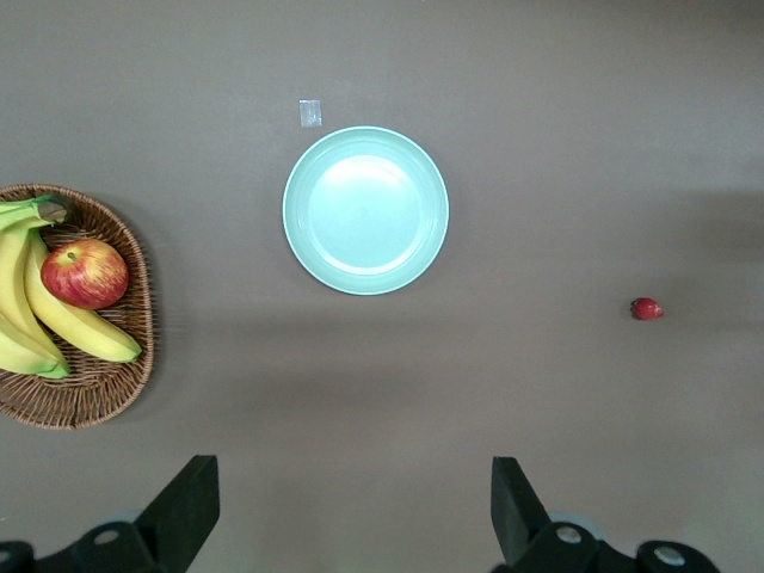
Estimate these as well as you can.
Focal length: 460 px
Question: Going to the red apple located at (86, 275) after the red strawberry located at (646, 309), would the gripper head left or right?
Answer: left

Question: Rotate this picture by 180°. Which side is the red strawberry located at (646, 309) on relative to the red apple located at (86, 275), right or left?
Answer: left

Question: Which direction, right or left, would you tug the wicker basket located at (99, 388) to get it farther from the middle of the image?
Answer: left

